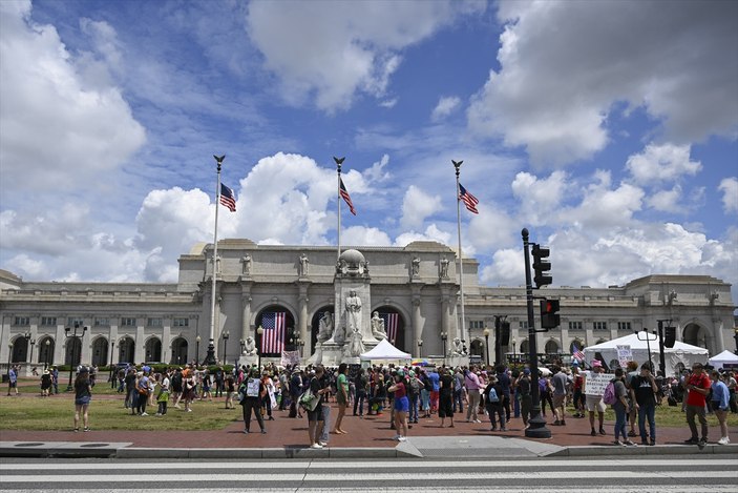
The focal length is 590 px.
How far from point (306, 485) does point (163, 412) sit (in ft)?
50.7

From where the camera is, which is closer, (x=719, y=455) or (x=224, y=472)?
(x=224, y=472)

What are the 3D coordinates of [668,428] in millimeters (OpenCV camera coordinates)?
(9544, 5793, 18953)

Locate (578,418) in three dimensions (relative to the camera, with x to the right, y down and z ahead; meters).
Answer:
(8.06, 6.61, 22.81)

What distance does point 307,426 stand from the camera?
20453mm

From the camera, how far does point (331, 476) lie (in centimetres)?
1117

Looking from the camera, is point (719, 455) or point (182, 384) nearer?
point (719, 455)

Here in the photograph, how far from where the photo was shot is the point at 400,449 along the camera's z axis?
46.2ft

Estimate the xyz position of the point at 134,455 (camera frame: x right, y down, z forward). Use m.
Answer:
(-5.35, 4.78, 13.59)

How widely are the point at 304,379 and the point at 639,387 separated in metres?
16.8

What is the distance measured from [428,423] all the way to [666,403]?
56.4 feet

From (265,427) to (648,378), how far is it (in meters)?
11.7

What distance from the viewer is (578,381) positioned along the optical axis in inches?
956

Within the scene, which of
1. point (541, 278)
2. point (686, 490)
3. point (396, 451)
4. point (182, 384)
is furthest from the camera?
point (182, 384)

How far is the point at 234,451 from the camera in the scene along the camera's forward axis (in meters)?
13.8

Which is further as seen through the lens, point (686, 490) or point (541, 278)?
point (541, 278)

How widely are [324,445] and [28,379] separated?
59.7m

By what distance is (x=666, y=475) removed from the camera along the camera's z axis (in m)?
11.2

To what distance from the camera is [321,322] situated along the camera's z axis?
57312 millimetres

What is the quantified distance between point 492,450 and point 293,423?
31.4 ft

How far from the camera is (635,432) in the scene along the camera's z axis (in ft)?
58.0

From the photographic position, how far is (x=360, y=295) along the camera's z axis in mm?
58594

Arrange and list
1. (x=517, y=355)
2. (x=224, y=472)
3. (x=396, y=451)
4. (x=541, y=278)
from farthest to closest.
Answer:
(x=517, y=355) → (x=541, y=278) → (x=396, y=451) → (x=224, y=472)
